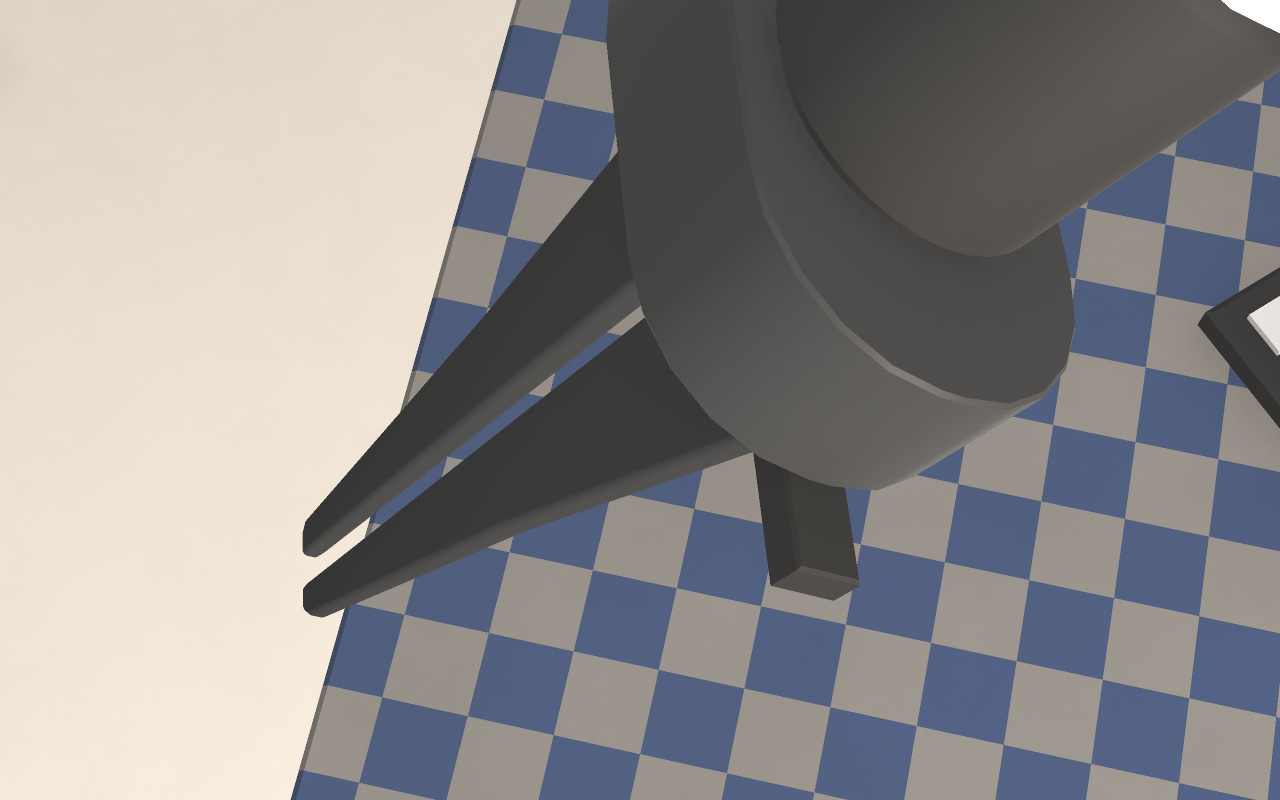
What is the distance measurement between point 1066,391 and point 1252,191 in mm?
104

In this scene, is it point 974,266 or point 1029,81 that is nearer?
point 1029,81

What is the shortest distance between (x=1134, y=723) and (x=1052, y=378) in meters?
0.430

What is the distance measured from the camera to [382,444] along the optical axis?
36.1cm

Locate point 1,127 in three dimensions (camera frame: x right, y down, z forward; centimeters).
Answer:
(-46.6, -19.9, 155.1)

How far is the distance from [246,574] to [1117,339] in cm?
83.5

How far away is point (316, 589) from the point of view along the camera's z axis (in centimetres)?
36.9

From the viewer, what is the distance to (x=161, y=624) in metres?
1.411

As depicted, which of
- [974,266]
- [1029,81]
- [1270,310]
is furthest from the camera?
[1270,310]

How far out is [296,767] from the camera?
1.376 meters

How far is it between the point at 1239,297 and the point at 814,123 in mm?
492

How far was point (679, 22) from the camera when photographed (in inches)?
10.57

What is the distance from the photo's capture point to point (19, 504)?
144.1cm

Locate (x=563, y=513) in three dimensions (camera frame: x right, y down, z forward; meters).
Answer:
(-0.011, 0.017, 0.315)

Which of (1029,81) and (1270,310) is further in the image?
(1270,310)

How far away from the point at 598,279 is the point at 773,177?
0.233 ft

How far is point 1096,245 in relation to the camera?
0.734 metres

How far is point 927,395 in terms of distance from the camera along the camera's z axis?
25.1cm

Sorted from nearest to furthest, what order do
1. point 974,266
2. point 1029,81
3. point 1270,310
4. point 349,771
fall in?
point 1029,81
point 974,266
point 349,771
point 1270,310

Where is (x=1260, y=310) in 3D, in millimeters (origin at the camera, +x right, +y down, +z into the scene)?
(206, -30, 706)

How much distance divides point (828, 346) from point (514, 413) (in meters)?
0.462

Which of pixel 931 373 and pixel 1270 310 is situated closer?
pixel 931 373

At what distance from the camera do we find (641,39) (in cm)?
27.5
